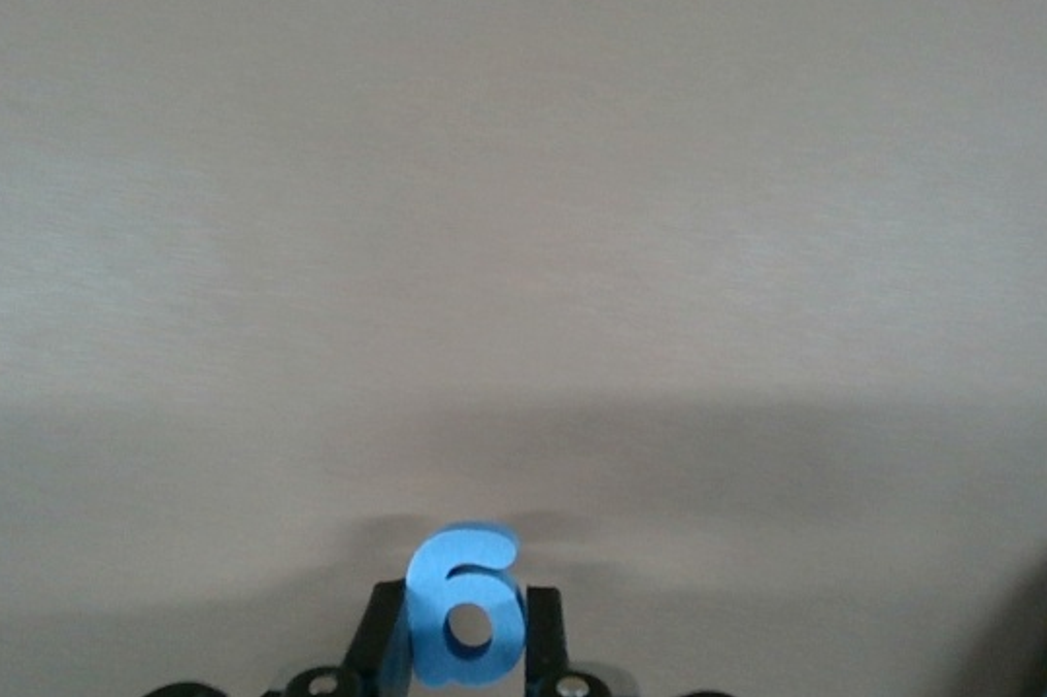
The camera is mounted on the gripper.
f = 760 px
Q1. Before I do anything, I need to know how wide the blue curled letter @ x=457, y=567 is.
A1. 0.023 m

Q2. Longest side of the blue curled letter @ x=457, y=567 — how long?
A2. 0.033 m

